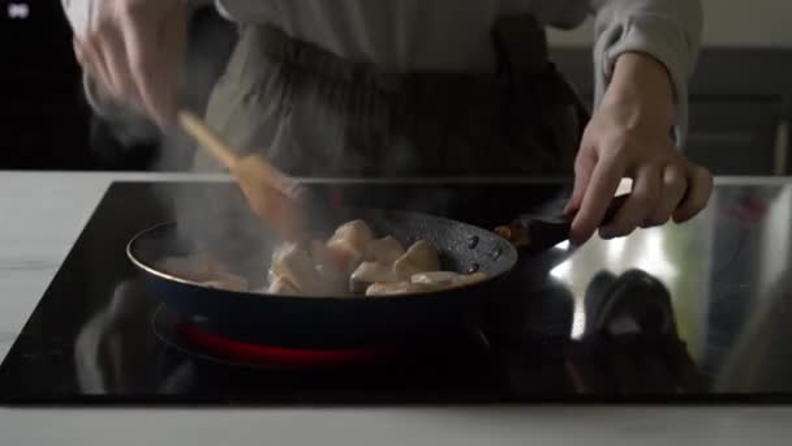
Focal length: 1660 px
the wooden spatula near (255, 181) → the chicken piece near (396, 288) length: 0.20 meters
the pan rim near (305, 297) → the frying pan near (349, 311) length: 0.03 meters
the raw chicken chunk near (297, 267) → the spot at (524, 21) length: 0.59 meters
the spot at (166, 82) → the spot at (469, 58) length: 0.48 meters
